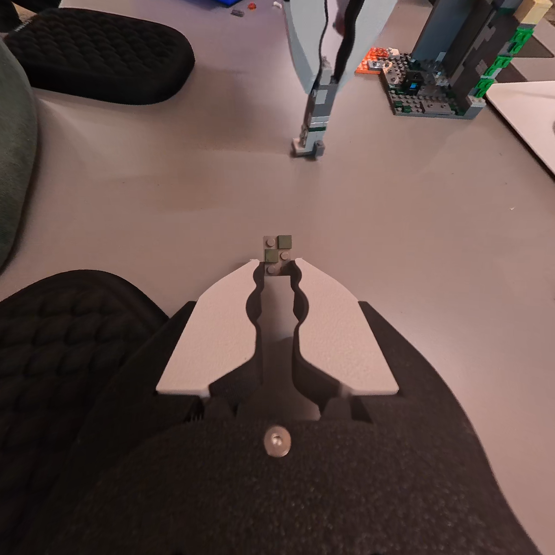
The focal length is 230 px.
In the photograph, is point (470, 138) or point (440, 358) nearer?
point (440, 358)

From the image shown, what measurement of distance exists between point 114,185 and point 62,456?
187 millimetres

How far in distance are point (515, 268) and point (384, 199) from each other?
0.394ft

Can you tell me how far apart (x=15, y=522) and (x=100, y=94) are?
1.056ft

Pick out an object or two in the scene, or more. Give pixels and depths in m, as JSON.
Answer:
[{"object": "orange plate", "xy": [375, 58], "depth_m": 0.302}, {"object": "white tray", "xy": [528, 120], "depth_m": 0.271}, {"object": "tall narrow grey lego pillar", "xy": [315, 114], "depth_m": 0.192}]

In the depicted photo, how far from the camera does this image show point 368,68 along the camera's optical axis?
0.954 feet

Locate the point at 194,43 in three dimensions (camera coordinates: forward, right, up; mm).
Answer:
(292, -105, 294)

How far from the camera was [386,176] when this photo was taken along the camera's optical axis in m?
0.23

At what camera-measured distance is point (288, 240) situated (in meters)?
0.14

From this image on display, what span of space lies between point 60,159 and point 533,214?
1.417 feet

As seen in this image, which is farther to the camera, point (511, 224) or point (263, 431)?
point (511, 224)

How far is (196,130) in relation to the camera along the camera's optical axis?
0.23 metres

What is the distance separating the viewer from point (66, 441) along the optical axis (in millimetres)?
111

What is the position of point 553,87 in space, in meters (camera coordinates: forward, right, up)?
(0.306, 0.362, 0.250)

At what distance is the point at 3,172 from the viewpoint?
0.16m

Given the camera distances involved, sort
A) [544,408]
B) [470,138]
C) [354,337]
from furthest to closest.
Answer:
1. [470,138]
2. [544,408]
3. [354,337]

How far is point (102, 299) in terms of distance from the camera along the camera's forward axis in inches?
5.56

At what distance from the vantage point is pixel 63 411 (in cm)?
11.6
